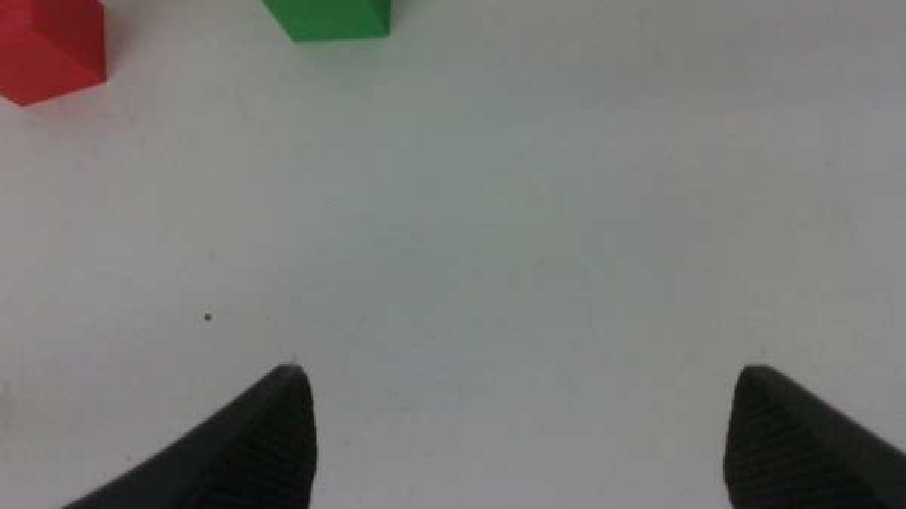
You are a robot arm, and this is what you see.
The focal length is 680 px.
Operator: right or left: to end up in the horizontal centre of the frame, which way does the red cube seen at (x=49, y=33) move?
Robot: Right.
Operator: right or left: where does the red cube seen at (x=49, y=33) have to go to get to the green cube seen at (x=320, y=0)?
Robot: Right.
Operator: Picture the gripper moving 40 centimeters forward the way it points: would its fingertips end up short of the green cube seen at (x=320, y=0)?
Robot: No.
